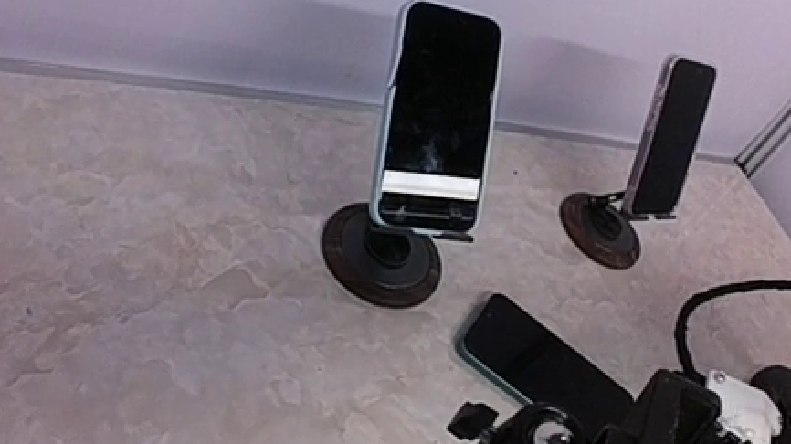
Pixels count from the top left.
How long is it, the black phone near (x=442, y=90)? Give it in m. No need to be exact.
I'd put the black phone near (x=442, y=90) at 0.15 m.
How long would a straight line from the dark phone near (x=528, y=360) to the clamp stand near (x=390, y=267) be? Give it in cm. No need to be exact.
Roughly 12 cm.
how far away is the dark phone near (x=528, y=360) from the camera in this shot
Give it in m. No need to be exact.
Somewhere near 0.46 m.
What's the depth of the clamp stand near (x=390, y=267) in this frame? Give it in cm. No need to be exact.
It's about 46 cm away.
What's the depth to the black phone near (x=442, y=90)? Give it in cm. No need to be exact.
Roughly 41 cm.
